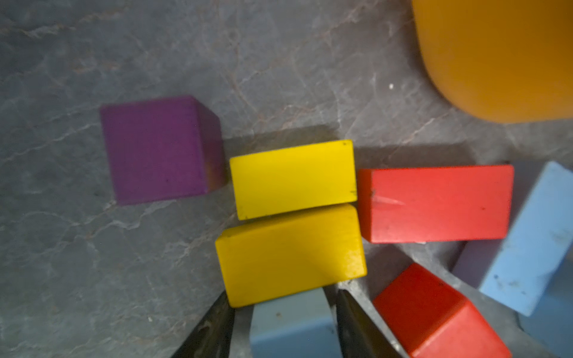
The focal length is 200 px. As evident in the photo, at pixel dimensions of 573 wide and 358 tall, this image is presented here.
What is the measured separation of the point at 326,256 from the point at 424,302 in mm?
42

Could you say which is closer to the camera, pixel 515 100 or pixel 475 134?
pixel 515 100

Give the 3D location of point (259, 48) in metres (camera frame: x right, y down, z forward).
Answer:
(-0.011, -0.054, 0.088)

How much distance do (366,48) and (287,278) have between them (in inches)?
3.96

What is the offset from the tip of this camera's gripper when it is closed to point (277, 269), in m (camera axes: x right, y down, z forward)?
(-0.003, -0.016, -0.013)

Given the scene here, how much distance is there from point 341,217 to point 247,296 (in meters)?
0.050

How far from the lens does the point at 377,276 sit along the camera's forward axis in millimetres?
99

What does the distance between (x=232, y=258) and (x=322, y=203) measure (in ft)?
0.139

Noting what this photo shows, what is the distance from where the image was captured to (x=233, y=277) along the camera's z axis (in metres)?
0.082

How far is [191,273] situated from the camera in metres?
0.095

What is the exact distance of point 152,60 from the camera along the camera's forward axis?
87 mm

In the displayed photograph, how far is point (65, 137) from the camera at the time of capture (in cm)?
8.7

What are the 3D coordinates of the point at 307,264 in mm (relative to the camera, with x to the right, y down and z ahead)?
(9, 33, 83)

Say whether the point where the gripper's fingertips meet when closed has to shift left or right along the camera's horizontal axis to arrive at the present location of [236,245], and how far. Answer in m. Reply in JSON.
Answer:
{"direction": "left", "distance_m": 0.020}

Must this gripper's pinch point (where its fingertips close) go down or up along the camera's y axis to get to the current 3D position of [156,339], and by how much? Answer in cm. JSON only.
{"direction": "down", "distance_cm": 2.2}

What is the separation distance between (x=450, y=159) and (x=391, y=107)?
0.038 m

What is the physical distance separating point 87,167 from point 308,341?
0.114 metres

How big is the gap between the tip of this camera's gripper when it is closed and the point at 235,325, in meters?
0.030

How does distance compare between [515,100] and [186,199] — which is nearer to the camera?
[515,100]

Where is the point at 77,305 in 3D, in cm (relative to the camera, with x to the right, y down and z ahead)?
(-9.8, 5.5, 9.4)

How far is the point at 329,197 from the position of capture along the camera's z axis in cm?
8.3

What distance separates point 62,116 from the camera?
87 millimetres

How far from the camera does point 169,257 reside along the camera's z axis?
0.309ft

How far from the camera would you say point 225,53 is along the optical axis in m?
0.088

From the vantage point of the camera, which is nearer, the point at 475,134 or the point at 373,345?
the point at 373,345
